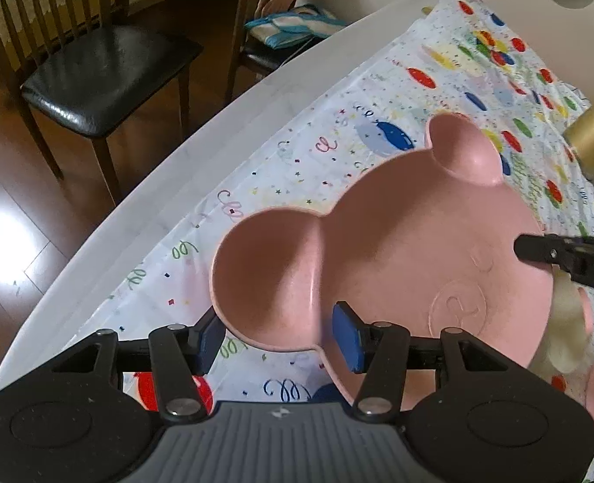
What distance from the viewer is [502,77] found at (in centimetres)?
54.0

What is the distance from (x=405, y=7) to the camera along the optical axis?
575 mm

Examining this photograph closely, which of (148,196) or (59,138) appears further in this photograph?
(59,138)

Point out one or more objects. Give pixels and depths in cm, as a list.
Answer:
- tabletop (195, 151): 25.9 cm
- pink bear plate (392, 256): 19.0 cm

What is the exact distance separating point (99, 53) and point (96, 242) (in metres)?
0.812

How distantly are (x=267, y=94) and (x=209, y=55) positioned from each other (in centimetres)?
136.7

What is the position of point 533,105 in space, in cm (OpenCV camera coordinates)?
(52.6, -29.1, 53.3)

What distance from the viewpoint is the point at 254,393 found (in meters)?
0.194

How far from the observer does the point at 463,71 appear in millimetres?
489

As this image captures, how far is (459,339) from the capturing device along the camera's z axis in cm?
8.8

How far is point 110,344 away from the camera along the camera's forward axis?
78 mm

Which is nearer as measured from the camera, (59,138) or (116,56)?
(116,56)

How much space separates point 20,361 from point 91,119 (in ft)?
2.036

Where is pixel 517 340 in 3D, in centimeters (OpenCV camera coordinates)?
(15.3, 6.8, 18.0)

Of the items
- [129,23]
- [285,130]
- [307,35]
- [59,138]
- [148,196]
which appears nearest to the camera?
[148,196]

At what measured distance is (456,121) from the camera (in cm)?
20.0

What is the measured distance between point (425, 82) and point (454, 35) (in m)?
0.339

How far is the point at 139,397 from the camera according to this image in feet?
0.563
